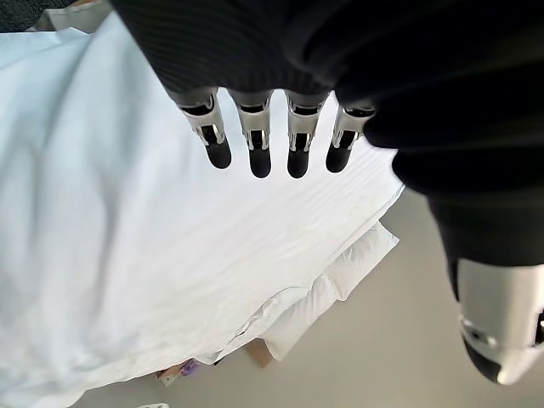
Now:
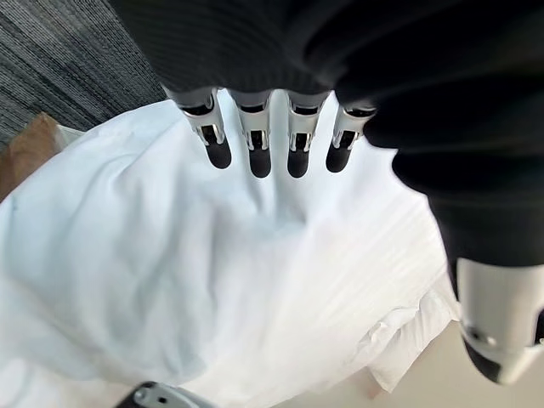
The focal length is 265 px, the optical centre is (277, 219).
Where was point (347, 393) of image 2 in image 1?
[241, 363]
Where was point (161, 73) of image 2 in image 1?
on the gripper
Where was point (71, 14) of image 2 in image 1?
out of view
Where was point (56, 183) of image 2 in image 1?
out of view
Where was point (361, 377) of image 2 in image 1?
[256, 348]
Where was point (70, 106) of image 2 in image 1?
out of view
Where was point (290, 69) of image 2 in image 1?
on the gripper
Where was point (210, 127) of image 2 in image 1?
on the gripper
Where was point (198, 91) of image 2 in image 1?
on the gripper
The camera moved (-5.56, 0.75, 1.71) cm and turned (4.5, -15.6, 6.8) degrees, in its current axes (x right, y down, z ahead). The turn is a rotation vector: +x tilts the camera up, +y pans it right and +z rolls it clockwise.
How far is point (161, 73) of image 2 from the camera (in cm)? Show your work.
Same point in image 1: it moves with the camera, so can't triangulate
Depth by eye ≈ 7.6 cm
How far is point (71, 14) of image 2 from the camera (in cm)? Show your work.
Same point in image 1: out of view, so can't triangulate
Depth by eye ≈ 51.6 cm
